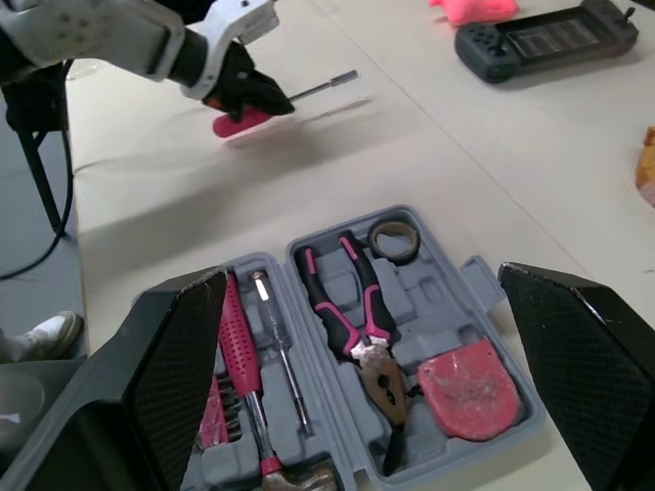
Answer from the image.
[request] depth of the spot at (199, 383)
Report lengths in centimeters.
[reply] about 8.0 cm
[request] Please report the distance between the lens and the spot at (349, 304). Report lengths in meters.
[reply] about 0.316 m
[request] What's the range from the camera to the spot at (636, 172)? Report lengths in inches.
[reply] about 15.4 in
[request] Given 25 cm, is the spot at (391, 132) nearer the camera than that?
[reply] no
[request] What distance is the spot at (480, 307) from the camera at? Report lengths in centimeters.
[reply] about 29.6 cm
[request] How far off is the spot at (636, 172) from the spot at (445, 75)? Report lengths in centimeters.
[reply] about 24.4 cm
